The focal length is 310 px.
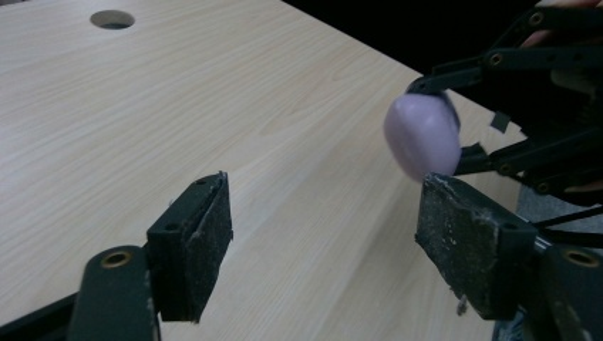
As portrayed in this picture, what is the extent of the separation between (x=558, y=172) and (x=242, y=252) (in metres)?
0.207

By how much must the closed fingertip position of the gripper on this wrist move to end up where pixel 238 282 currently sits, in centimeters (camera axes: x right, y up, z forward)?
(-5.5, -7.2, 10.5)

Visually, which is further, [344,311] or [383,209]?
[383,209]

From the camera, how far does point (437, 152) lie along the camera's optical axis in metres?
0.160

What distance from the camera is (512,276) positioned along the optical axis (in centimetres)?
6.8

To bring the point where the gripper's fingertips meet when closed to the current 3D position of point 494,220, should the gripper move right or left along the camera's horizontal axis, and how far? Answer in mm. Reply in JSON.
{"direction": "right", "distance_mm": 34}

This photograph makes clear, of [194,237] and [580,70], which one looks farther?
[580,70]

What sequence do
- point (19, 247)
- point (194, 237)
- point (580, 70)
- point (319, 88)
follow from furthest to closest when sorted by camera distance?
point (319, 88)
point (19, 247)
point (580, 70)
point (194, 237)

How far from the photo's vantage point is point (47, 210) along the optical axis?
0.221m

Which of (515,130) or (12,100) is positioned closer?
(12,100)

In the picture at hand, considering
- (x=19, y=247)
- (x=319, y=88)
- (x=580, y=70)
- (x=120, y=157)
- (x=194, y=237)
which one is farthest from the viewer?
(x=319, y=88)

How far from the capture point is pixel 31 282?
0.629 ft

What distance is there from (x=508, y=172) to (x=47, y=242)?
0.297 m

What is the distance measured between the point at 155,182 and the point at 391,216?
209 millimetres

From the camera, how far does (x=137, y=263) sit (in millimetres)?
62

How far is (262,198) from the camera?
0.267 m

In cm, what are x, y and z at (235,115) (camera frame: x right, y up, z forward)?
(-7.0, 5.8, 32.6)

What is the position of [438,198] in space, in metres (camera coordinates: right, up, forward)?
(0.040, -0.008, 0.090)

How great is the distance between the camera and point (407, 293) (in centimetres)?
24.0

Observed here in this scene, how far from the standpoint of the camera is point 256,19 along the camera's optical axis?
476 mm

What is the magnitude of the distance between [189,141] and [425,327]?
25.2 centimetres

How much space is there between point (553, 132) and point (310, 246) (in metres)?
0.175

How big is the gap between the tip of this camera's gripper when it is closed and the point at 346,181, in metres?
0.190

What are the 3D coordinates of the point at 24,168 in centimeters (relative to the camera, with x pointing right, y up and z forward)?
(-21.6, 0.2, 23.9)

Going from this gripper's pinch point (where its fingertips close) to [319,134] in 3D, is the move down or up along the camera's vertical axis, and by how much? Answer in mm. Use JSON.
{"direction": "up", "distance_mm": 47}

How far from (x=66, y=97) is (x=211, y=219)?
0.304 meters

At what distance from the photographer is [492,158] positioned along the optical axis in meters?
0.183
